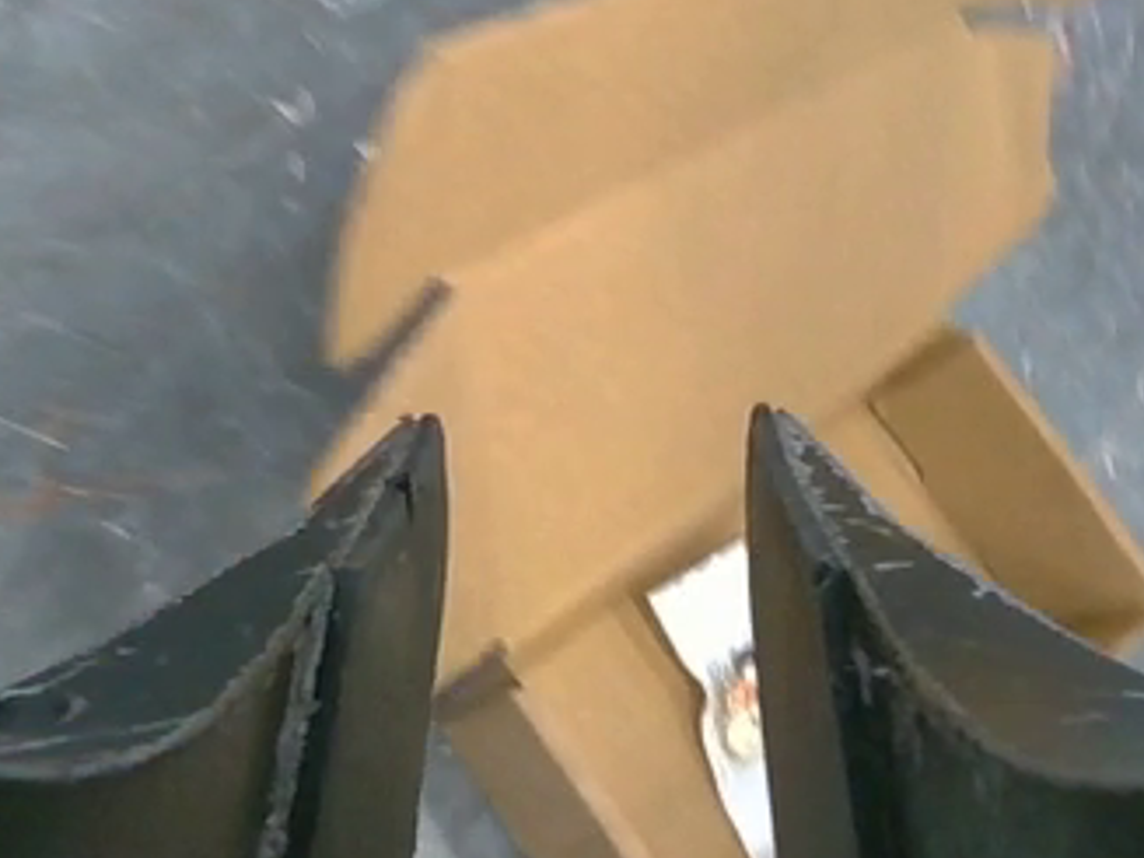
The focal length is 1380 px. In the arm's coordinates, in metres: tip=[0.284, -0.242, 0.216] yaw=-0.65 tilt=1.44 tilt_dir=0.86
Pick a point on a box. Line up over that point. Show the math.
Box: at (704, 187)
Going straight down, the gripper lands at: (210, 795)
Error right in the picture ≈ 0.068 m
Error up in the picture ≈ 0.113 m
Picture right, in the arm's axes = (cos(yaw), sin(yaw)) = (cos(-0.65), sin(-0.65)) = (0.796, -0.605)
Picture up, in the arm's axes = (-sin(yaw), cos(yaw)) = (0.605, 0.796)
Move = error right × picture right + error up × picture up = 0.068 × (0.796, -0.605) + 0.113 × (0.605, 0.796) = (0.122, 0.049) m
Target = tip + move = (0.284, -0.242) + (0.122, 0.049) = (0.406, -0.193) m
Distance to move = √(0.122² + 0.049²) = 0.131 m
Already lined up (within 0.02 m)? 0.131 ≥ 0.02, so no
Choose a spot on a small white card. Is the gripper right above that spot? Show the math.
Small white card: at (704, 607)
Going straight down, the gripper lands at: (210, 795)
Error right in the picture ≈ 0.122 m
Error up in the picture ≈ 0.056 m
Picture right, in the arm's axes = (cos(yaw), sin(yaw)) = (cos(-0.65), sin(-0.65)) = (0.796, -0.605)
Picture up, in the arm's axes = (-sin(yaw), cos(yaw)) = (0.605, 0.796)
Move = error right × picture right + error up × picture up = 0.122 × (0.796, -0.605) + 0.056 × (0.605, 0.796) = (0.131, -0.029) m
Target = tip + move = (0.284, -0.242) + (0.131, -0.029) = (0.415, -0.271) m
Distance to move = √(0.131² + (-0.029)²) = 0.134 m
Lined up (within 0.02 m)? 0.134 ≥ 0.02, so no
